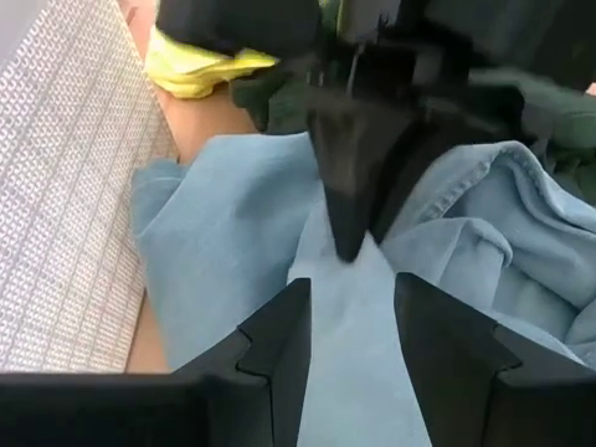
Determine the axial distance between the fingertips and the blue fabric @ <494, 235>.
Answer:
It's 12.5 centimetres.
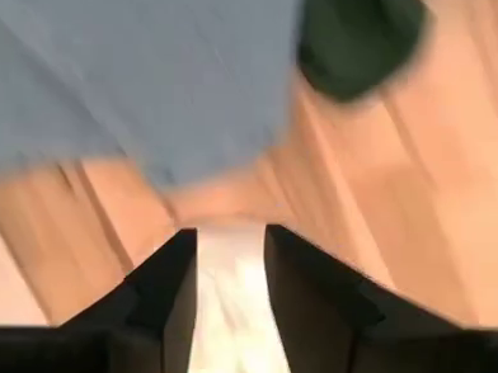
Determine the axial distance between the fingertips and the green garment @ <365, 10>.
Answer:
It's 19.0 centimetres.
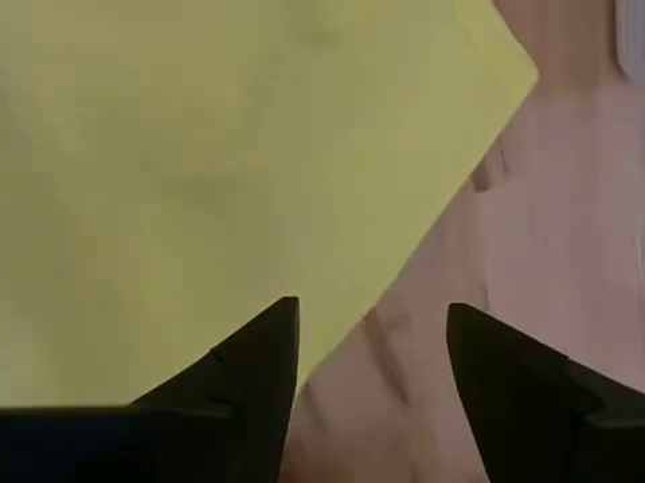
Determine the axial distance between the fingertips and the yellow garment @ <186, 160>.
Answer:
It's 5.1 centimetres.
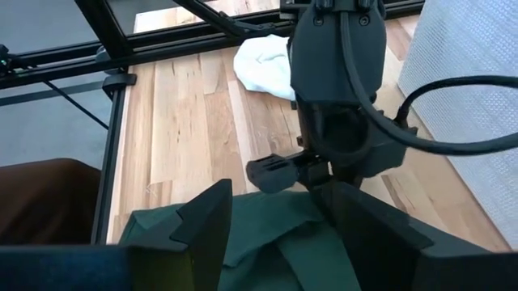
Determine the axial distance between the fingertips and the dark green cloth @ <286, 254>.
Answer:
It's 13.3 centimetres.
